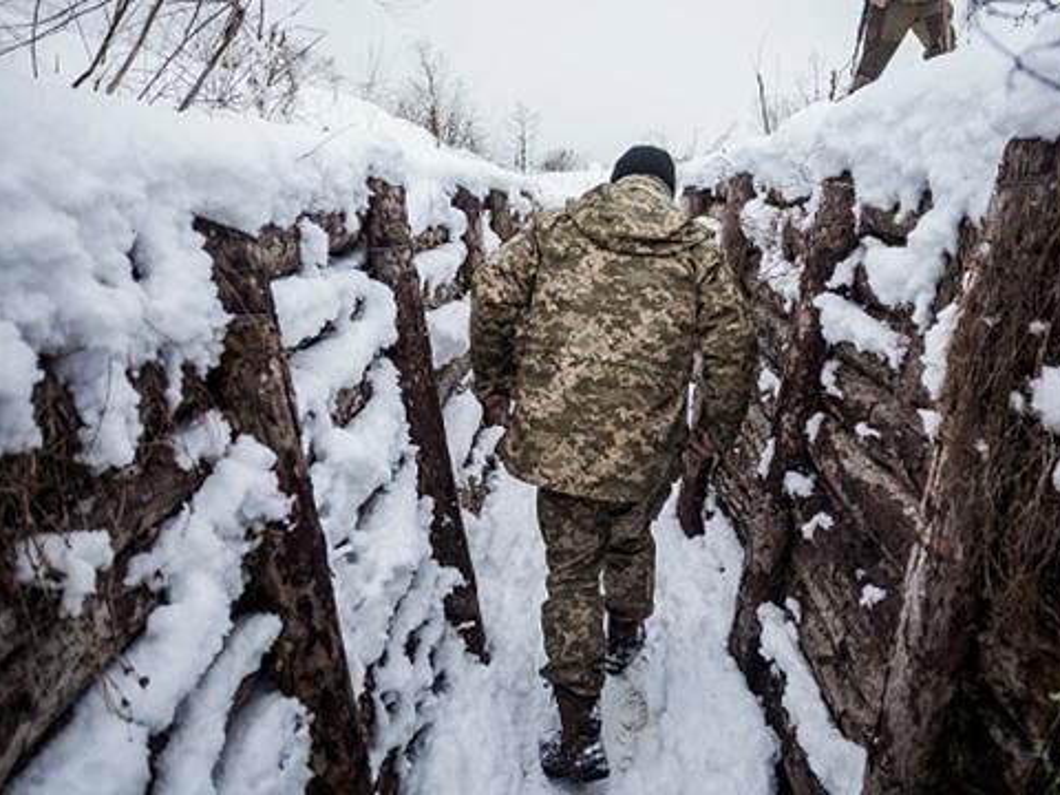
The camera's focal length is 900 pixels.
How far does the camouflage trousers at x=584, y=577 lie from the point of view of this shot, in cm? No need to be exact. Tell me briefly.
The camera sees the camouflage trousers at x=584, y=577 at a depth of 268 centimeters.
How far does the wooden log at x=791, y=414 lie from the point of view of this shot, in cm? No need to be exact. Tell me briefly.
The camera sees the wooden log at x=791, y=414 at a depth of 280 centimeters.
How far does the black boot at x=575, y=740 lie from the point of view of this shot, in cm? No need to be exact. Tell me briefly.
The camera sees the black boot at x=575, y=740 at a depth of 257 centimeters.
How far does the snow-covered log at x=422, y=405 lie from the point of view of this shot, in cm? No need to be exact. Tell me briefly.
The camera sees the snow-covered log at x=422, y=405 at a depth of 276 centimeters.
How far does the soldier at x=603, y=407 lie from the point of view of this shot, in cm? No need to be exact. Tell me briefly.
The camera sees the soldier at x=603, y=407 at a depth of 256 centimeters.
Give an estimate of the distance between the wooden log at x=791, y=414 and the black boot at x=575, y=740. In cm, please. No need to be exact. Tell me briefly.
Going straight from the wooden log at x=791, y=414 to the black boot at x=575, y=740 covers 117 centimeters.
